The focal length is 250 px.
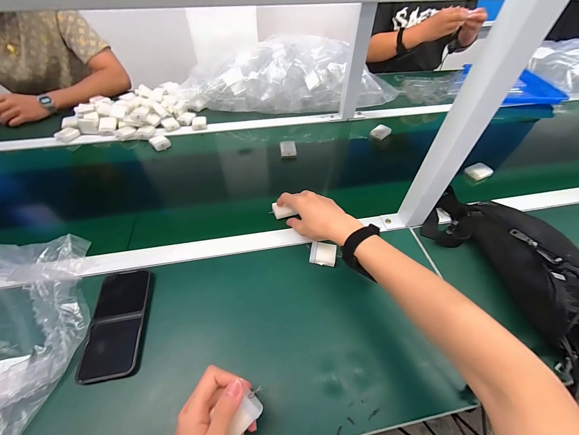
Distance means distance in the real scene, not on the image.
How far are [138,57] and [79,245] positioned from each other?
1.002 metres

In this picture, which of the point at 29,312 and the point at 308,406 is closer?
the point at 308,406

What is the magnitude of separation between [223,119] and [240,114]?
0.196 feet

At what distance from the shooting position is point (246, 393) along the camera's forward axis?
0.952ft

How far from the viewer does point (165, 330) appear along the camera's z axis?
1.303ft

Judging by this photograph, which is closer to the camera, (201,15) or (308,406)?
(308,406)

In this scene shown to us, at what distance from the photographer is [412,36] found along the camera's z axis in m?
1.005

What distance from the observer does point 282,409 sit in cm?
35.0

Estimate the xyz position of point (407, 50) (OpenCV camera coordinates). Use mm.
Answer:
(483, -680, 1039)

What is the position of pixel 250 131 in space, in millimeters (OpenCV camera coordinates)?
(-136, -302, 892)

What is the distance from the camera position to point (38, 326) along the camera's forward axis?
384mm

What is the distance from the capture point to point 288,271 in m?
0.473

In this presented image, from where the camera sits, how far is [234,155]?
180.0 cm

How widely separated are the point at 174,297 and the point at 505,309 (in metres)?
0.563

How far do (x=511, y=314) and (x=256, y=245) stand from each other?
0.455 meters

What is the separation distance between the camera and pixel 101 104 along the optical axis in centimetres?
77.6

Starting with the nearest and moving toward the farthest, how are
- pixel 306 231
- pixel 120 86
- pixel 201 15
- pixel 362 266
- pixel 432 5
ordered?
pixel 362 266, pixel 306 231, pixel 120 86, pixel 432 5, pixel 201 15

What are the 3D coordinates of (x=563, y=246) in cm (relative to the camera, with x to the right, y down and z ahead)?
(47.7, 5.1, 44.3)

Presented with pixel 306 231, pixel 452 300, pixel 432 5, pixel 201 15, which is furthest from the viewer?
pixel 201 15

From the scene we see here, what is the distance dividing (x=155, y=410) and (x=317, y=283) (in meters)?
0.294

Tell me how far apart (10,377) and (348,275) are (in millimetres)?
518

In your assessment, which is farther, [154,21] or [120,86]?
[154,21]

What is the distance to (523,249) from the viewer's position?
44.1 cm
